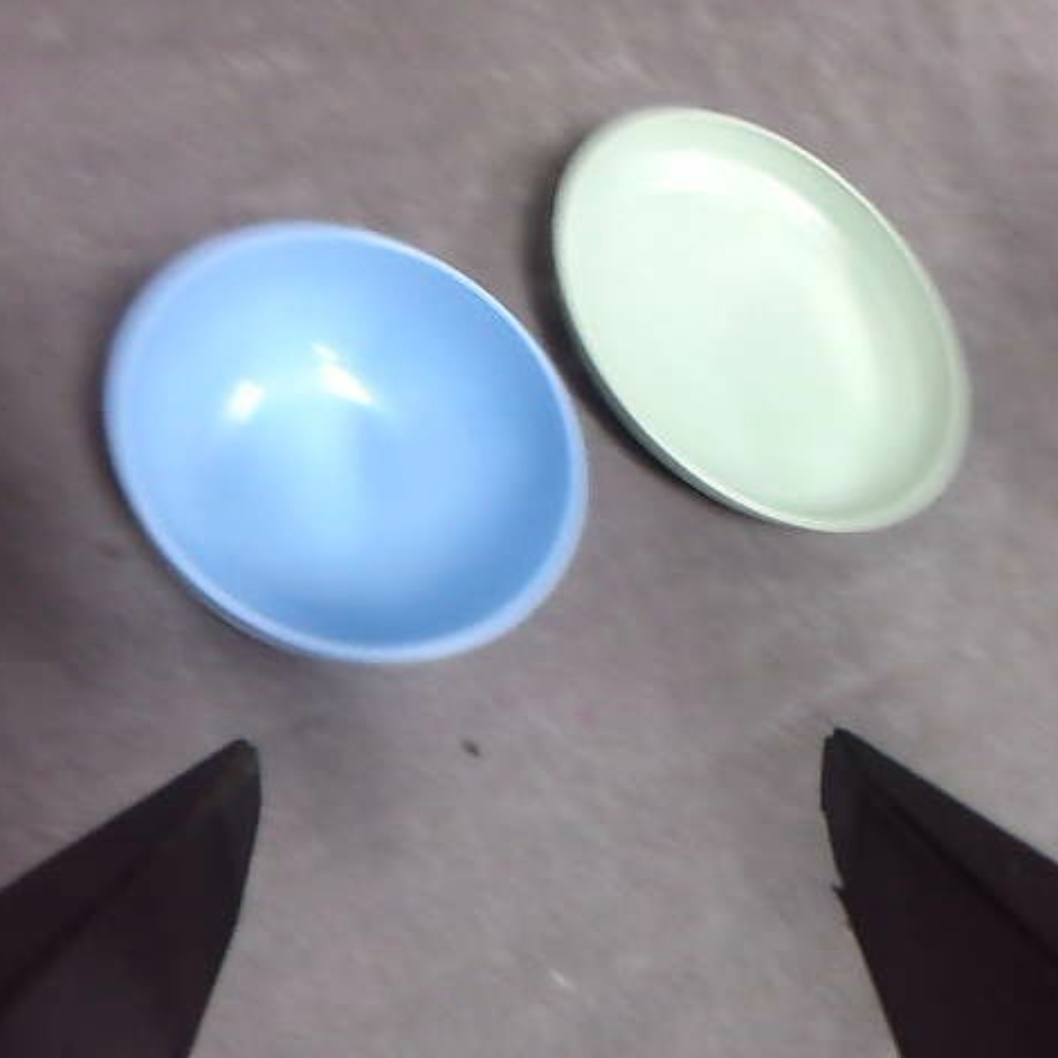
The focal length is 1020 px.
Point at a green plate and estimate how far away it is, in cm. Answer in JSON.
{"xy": [764, 329], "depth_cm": 46.2}
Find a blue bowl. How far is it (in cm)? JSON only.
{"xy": [344, 441], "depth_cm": 34.6}
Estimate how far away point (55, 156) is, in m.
0.352
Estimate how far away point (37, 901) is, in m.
0.085
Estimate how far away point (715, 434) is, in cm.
42.3
